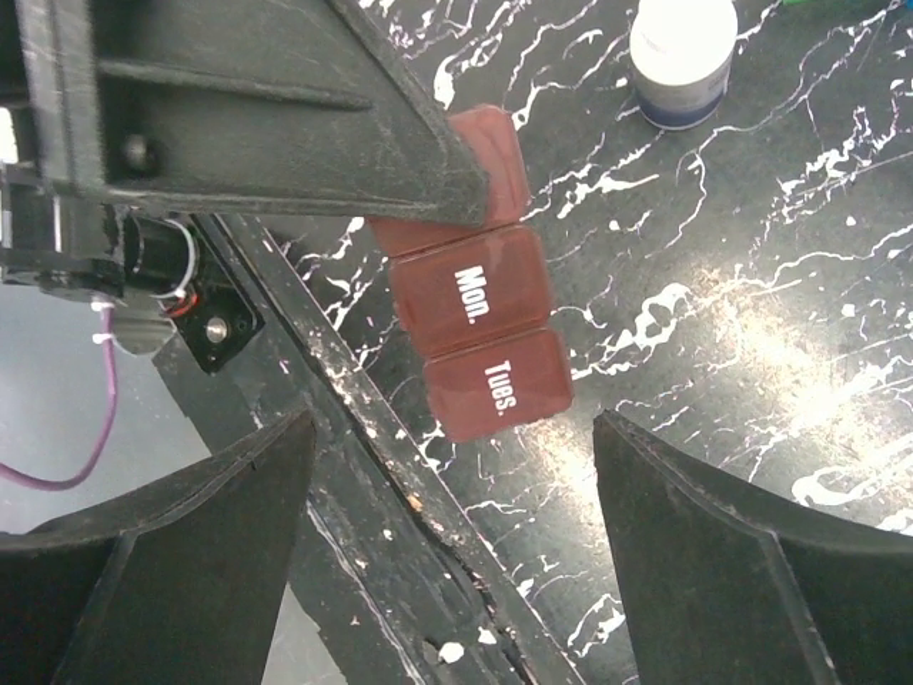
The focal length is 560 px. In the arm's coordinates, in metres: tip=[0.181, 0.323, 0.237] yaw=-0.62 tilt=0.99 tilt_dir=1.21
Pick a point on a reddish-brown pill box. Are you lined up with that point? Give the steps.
Reddish-brown pill box: at (511, 381)
Going straight down, the gripper lands at: (459, 421)
Gap right in the picture ≈ 0.015 m
Gap up in the picture ≈ 0.010 m
Picture right, in the arm's axes = (cos(yaw), sin(yaw)) = (cos(-0.62), sin(-0.62)) = (0.814, -0.581)
Picture up, in the arm's axes = (-sin(yaw), cos(yaw)) = (0.581, 0.814)
Move = gap right × picture right + gap up × picture up = 0.015 × (0.814, -0.581) + 0.010 × (0.581, 0.814) = (0.018, -0.001) m
Target = tip + move = (0.181, 0.323) + (0.018, -0.001) = (0.199, 0.322) m
Distance to move = √(0.018² + (-0.001)²) = 0.018 m
Lined up (within 0.02 m)? 0.018 < 0.02, so yes
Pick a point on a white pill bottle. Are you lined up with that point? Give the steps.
White pill bottle: at (682, 39)
Going straight down, the gripper lands at: (459, 421)
Gap right in the picture ≈ 0.064 m
Gap up in the picture ≈ 0.170 m
Picture right, in the arm's axes = (cos(yaw), sin(yaw)) = (cos(-0.62), sin(-0.62)) = (0.814, -0.581)
Picture up, in the arm's axes = (-sin(yaw), cos(yaw)) = (0.581, 0.814)
Move = gap right × picture right + gap up × picture up = 0.064 × (0.814, -0.581) + 0.170 × (0.581, 0.814) = (0.151, 0.101) m
Target = tip + move = (0.181, 0.323) + (0.151, 0.101) = (0.332, 0.424) m
Distance to move = √(0.151² + 0.101²) = 0.182 m
Lined up (within 0.02 m)? 0.182 ≥ 0.02, so no
